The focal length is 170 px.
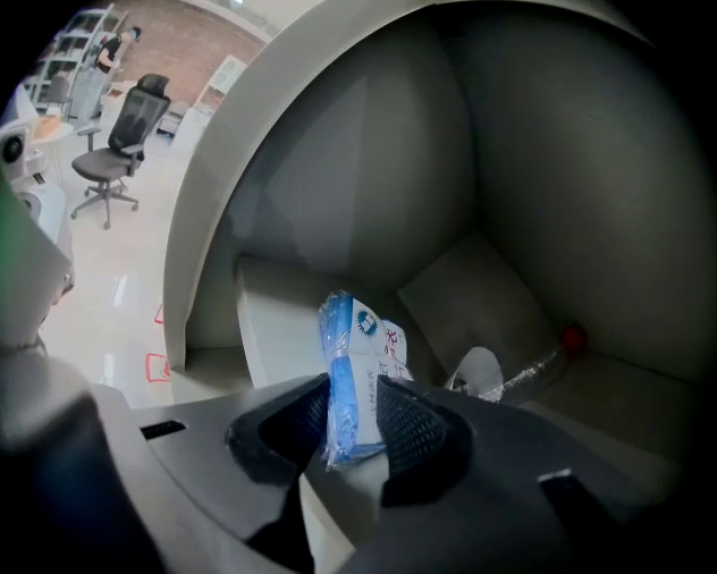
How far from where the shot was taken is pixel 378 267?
252 mm

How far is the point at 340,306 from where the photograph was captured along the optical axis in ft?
0.427

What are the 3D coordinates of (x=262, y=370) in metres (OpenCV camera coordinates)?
(-0.056, 0.049, 0.086)

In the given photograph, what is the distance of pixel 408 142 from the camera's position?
11.4 centimetres

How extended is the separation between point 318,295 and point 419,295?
22.7cm

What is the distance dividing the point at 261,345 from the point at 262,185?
0.106 metres

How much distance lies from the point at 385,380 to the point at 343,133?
16.1cm

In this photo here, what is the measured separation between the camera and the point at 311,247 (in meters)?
0.165

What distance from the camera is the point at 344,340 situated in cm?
11.6

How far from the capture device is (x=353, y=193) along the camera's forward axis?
0.136 metres

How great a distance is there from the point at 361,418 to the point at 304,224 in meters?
0.152

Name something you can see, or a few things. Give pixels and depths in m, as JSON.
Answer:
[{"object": "blue-and-white packet", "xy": [360, 335], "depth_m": 0.124}, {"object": "locker", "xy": [367, 146], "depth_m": 0.107}]

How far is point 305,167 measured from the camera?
4.02 inches

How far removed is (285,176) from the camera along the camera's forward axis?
0.101 m

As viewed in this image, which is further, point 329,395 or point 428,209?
point 428,209

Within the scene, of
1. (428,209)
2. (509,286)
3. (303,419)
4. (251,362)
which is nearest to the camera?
(303,419)

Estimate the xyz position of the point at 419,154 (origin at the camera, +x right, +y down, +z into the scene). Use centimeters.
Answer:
(5.4, -11.8, 12.7)

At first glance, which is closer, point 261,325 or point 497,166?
point 261,325
